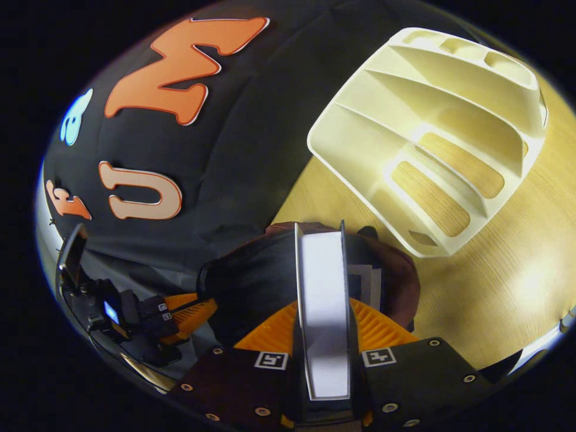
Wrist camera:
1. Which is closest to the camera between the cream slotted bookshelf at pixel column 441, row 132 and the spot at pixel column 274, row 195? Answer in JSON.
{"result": "cream slotted bookshelf at pixel column 441, row 132"}
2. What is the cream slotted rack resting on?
a wooden table
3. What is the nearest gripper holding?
book
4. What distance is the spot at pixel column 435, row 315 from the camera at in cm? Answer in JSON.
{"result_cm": 19.4}
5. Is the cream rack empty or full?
empty
